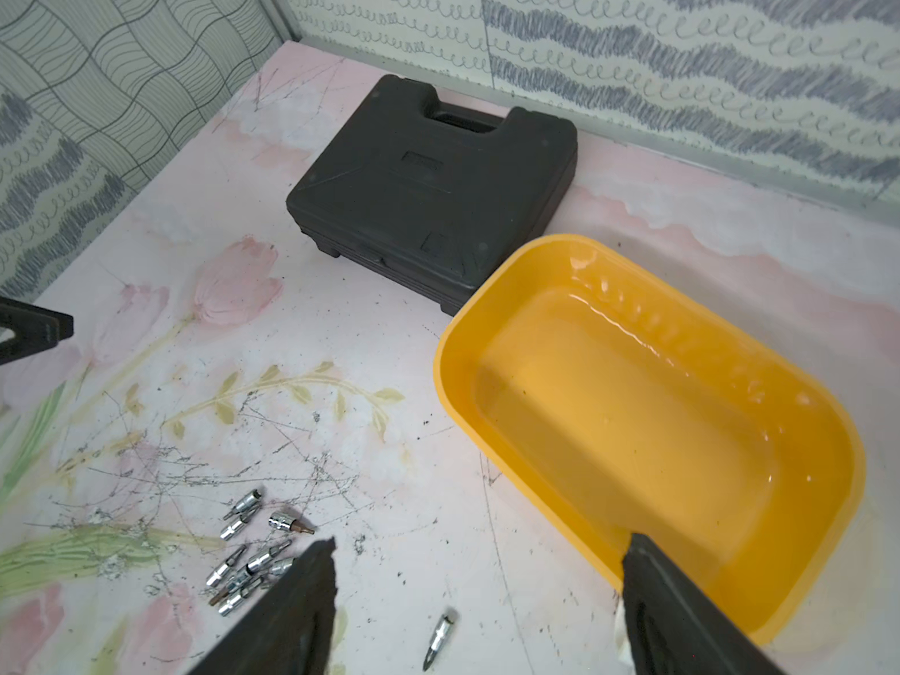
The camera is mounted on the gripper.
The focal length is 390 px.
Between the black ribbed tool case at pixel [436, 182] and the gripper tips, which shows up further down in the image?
the gripper tips
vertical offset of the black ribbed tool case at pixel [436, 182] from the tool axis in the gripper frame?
up by 4.9cm
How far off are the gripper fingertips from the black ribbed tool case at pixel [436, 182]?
approx. 30.6cm
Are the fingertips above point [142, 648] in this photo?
yes
